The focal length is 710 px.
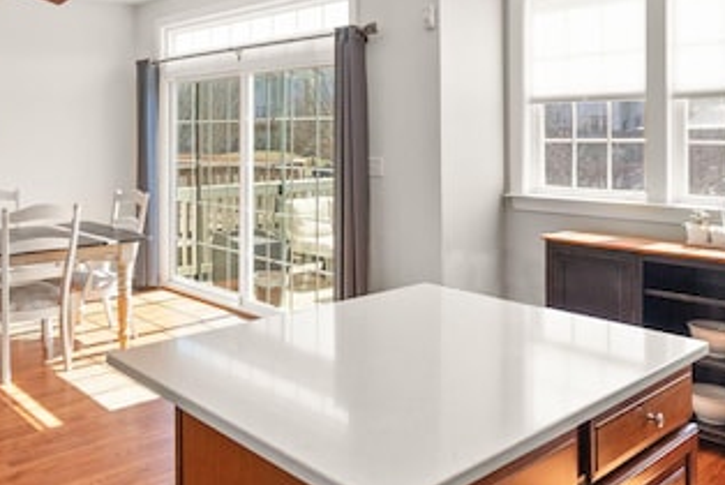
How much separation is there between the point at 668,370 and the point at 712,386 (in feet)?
7.07

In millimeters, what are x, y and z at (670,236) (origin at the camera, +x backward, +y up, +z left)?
(-3970, 55, -1580)

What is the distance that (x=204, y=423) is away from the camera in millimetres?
1491

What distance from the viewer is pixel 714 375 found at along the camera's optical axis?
3.76 meters

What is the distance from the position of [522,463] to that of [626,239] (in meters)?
2.85

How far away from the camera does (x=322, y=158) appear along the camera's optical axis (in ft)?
16.6

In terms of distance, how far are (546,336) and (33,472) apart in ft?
7.43

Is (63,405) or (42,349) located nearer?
(63,405)

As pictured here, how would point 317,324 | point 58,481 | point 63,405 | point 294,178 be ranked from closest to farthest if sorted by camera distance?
point 317,324, point 58,481, point 63,405, point 294,178

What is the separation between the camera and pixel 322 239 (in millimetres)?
5153

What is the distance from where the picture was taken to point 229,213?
5.90m

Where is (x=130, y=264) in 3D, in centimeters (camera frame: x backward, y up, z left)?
(-452, -14, 152)

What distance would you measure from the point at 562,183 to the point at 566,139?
0.27m

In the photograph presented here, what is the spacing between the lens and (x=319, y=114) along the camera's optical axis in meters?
5.01

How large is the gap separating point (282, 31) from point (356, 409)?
4.21 metres

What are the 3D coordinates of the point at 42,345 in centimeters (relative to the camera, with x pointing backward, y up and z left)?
(-465, -68, 215)

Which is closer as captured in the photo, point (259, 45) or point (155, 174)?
point (259, 45)

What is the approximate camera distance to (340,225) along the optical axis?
460 centimetres

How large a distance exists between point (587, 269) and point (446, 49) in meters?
1.41

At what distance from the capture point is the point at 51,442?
10.8 ft

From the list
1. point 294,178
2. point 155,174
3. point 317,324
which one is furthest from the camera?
point 155,174

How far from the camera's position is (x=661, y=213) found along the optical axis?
157 inches

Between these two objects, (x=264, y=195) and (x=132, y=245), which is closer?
(x=132, y=245)
